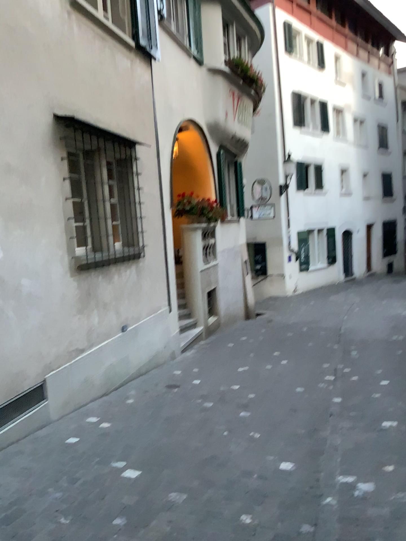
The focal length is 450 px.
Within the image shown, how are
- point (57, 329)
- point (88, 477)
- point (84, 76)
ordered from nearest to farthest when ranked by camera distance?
point (88, 477)
point (57, 329)
point (84, 76)

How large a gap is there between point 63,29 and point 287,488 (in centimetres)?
448

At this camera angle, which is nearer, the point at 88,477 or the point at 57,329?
the point at 88,477

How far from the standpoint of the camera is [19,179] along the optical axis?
12.1ft

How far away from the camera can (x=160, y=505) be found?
2604 mm

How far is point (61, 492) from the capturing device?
107 inches

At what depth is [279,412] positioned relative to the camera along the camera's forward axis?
14.4 ft

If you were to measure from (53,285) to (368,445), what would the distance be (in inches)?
117

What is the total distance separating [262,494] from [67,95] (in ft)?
12.7

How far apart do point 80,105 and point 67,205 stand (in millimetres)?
1101

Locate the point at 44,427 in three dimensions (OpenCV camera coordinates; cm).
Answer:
(-135, 139, 387)

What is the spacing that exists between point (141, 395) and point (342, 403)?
210 cm

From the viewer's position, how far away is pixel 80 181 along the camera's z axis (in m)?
4.55

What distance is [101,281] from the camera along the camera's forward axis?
497 cm

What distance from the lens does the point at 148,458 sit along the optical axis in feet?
10.6

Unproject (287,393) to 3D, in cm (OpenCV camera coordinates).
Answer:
(94, 142, 497)

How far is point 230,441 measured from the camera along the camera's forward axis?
11.8 ft

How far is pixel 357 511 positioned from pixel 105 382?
10.1 ft

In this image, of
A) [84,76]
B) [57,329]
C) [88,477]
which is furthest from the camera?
[84,76]

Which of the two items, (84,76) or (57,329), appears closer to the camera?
(57,329)

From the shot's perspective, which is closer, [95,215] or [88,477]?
[88,477]

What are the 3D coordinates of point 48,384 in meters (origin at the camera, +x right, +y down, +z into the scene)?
(-1.35, 1.06, 3.97)

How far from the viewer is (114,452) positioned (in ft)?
11.0
